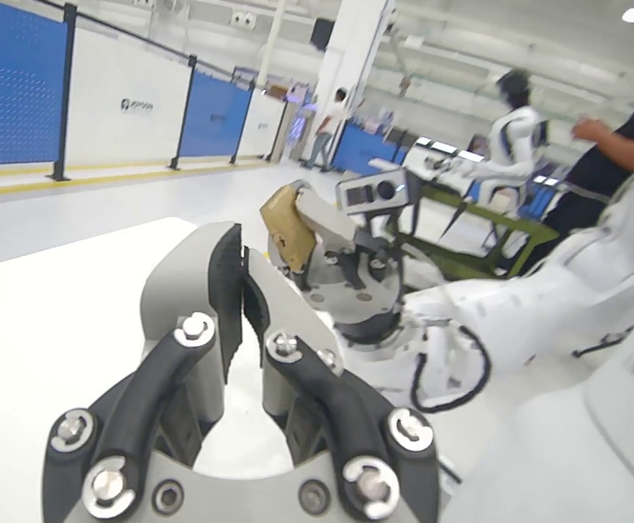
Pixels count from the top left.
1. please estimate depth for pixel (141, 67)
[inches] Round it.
102in
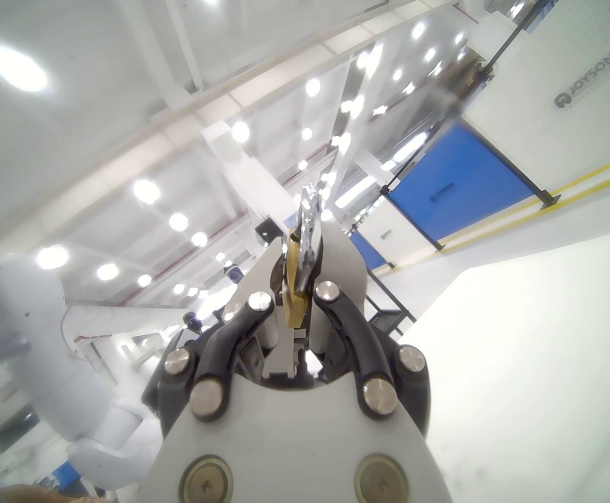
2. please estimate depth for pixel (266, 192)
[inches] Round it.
119in
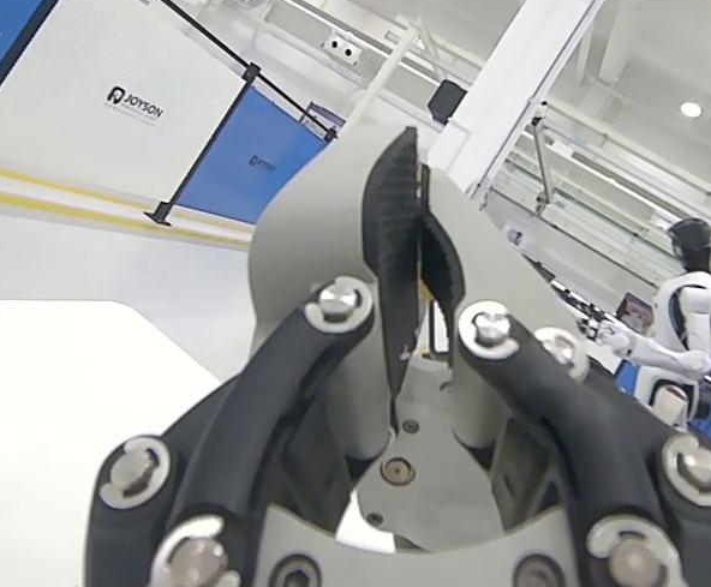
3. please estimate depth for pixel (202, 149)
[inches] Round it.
145in
